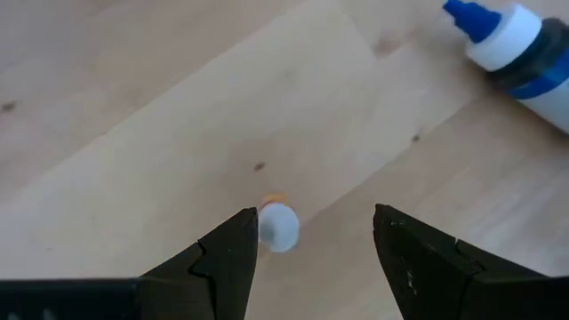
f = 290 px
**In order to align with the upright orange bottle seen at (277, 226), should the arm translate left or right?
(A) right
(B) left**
B

